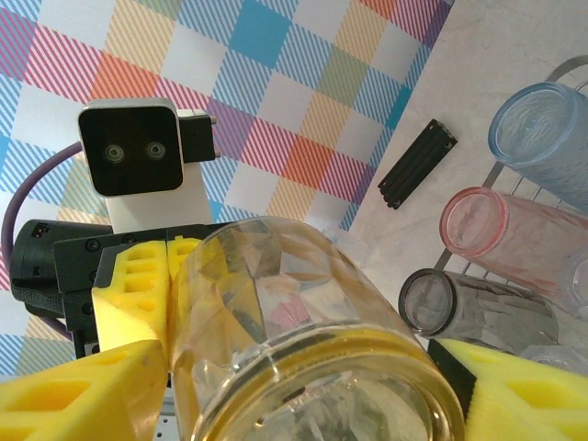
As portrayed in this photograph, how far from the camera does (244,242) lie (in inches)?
4.39

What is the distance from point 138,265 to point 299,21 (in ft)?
2.035

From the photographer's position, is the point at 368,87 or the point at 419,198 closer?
the point at 419,198

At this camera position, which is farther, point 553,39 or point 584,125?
point 553,39

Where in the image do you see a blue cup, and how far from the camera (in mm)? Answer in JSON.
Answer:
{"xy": [542, 129], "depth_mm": 264}

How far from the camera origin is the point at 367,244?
67.3 cm

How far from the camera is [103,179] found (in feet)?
0.537

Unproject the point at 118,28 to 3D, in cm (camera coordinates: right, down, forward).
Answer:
(-26.3, -29.6, 54.7)

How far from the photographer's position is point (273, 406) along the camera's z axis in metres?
0.064

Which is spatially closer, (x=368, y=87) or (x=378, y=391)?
(x=378, y=391)

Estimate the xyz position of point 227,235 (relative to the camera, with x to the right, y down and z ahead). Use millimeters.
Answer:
(-21, 5, 121)

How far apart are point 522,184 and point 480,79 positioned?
19.6 centimetres

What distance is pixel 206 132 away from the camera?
0.177 meters

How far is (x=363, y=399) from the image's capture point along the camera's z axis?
0.232ft

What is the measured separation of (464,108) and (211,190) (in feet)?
1.468

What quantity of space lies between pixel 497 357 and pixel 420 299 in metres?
0.255

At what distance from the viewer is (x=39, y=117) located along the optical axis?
551 mm

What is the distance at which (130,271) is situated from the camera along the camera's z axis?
0.449 ft
